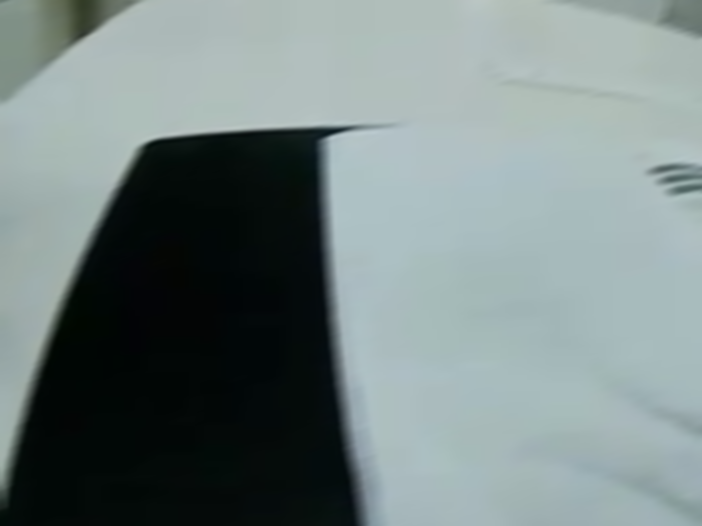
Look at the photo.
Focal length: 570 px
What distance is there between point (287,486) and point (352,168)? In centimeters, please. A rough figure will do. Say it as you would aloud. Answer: Eighteen centimetres.
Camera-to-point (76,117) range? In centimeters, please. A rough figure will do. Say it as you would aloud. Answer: Thirty-eight centimetres.
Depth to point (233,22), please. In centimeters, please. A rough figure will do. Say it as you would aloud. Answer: Sixty-one centimetres.
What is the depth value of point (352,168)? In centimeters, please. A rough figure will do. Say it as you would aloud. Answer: Twenty-nine centimetres.
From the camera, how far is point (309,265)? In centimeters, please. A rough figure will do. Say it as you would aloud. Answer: Twenty-three centimetres.
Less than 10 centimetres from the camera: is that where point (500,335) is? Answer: No.
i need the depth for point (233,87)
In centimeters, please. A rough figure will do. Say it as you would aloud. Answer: Forty-one centimetres.
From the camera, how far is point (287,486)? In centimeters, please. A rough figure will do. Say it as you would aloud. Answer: Fourteen centimetres.
